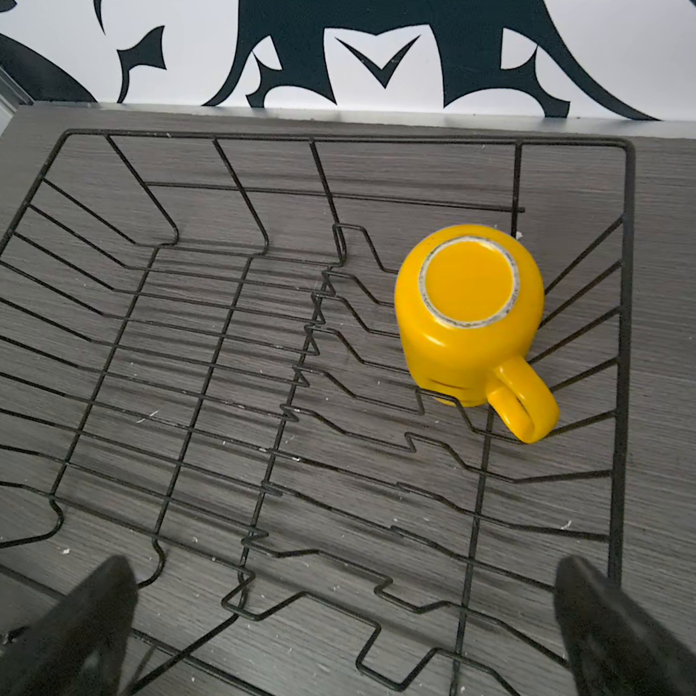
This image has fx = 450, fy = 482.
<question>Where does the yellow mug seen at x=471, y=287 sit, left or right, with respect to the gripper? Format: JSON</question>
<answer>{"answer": "right"}</answer>
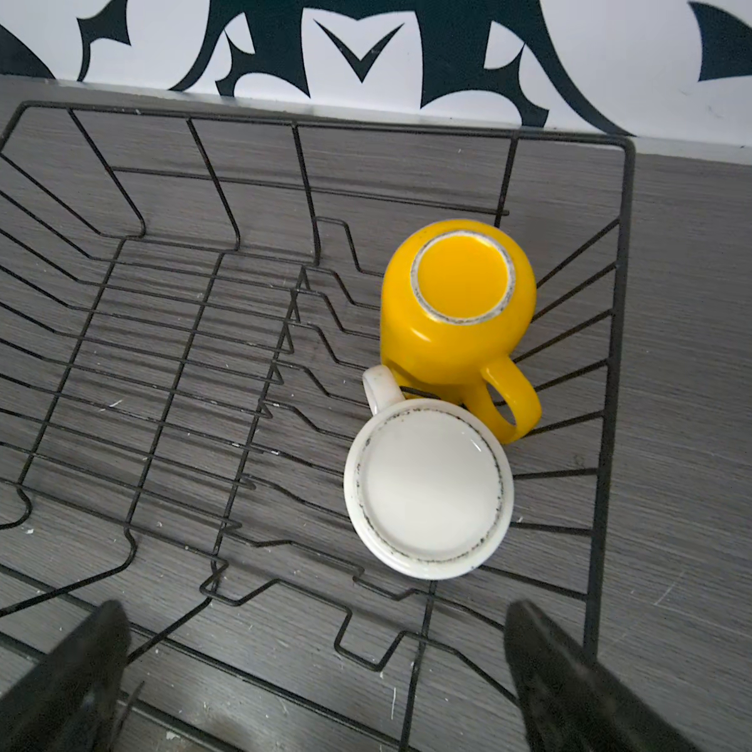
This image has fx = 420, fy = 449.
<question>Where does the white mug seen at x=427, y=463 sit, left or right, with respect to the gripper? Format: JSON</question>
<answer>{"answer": "right"}</answer>
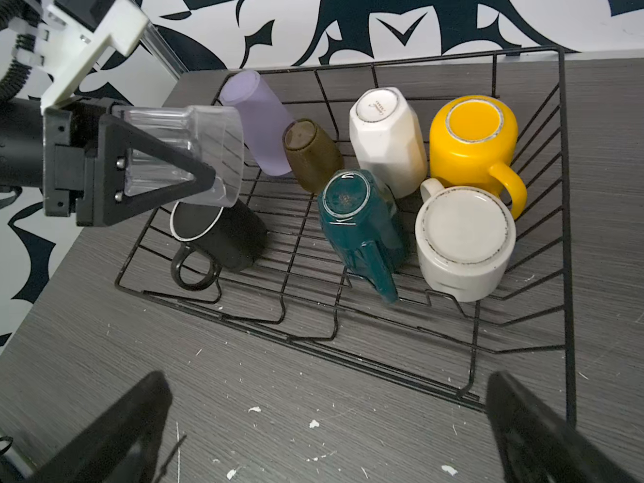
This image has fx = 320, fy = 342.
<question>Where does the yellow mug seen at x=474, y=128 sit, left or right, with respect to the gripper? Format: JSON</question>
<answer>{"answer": "right"}</answer>
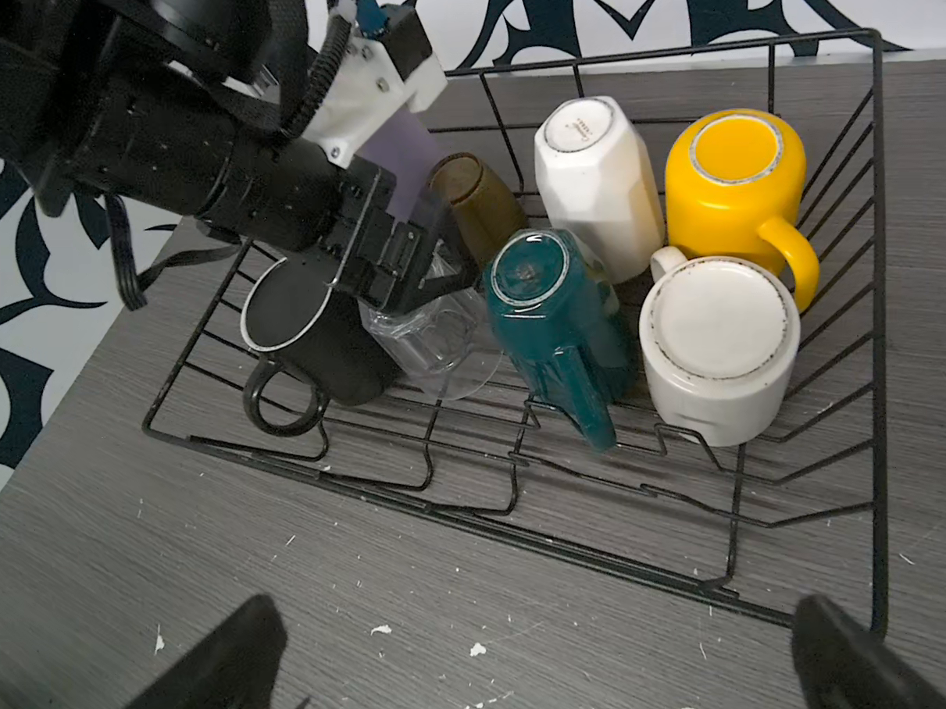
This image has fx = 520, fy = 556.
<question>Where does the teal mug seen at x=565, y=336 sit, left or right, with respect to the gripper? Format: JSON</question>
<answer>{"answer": "right"}</answer>
